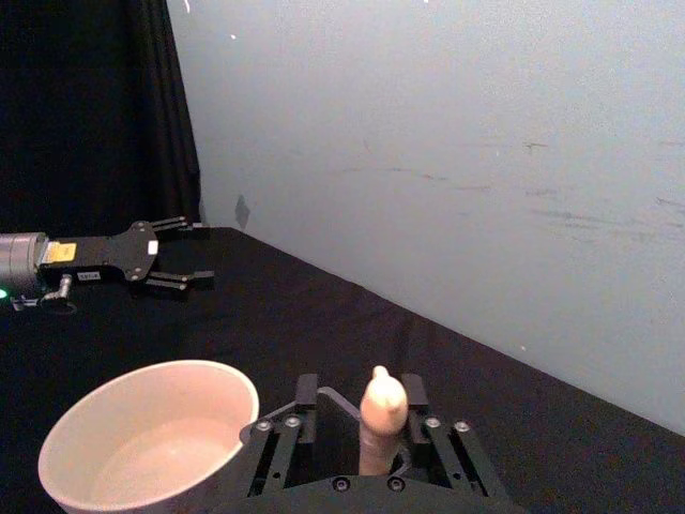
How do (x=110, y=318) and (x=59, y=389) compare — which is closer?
(x=59, y=389)

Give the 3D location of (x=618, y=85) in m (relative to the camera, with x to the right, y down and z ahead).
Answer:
(0.211, -0.131, 0.318)

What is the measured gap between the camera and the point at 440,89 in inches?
17.31

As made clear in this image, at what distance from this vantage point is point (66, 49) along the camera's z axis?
82.3 centimetres

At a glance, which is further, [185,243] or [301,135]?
[185,243]

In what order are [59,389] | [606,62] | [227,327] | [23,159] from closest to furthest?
[606,62], [59,389], [227,327], [23,159]

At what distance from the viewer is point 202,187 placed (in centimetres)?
102.0

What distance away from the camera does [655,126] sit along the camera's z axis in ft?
1.007

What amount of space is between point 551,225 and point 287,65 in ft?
1.484

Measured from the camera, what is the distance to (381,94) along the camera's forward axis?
0.505 meters

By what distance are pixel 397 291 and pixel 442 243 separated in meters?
0.109

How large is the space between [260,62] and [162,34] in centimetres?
37.4

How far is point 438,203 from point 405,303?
0.491 ft

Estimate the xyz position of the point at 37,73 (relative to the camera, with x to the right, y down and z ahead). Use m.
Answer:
(-0.579, -0.353, 0.801)

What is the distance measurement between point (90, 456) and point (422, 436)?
0.844 ft

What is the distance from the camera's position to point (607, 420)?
35.5 centimetres

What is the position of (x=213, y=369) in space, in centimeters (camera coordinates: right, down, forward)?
(-9.9, 8.8, 32.8)

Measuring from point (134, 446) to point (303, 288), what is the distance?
0.339 meters

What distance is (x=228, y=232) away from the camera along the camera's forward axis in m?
0.897

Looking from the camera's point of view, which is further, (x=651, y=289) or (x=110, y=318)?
(x=110, y=318)

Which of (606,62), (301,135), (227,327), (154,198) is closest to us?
(606,62)

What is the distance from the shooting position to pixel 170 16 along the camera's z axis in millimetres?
907

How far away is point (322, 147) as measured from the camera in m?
0.621
